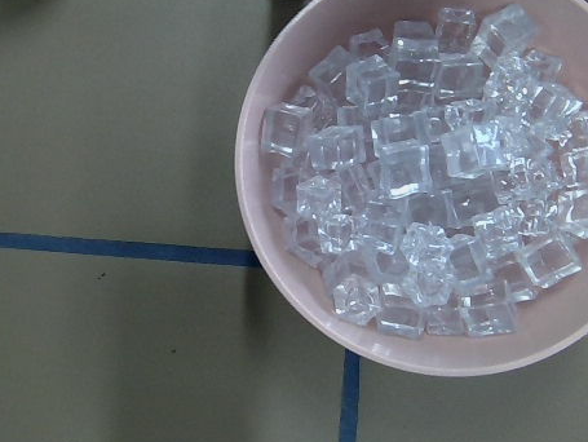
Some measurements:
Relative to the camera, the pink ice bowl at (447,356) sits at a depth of 29.0 centimeters.
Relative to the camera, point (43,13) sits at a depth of 39.2 centimeters.
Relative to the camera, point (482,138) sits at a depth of 31.0 centimeters.
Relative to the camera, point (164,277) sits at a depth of 37.3 centimeters.
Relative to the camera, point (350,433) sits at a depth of 36.2 centimeters.
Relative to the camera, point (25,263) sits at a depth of 37.5 centimeters.
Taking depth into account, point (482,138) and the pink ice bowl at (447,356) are 11.2 centimeters apart.
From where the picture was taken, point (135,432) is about 36.4 centimeters away.
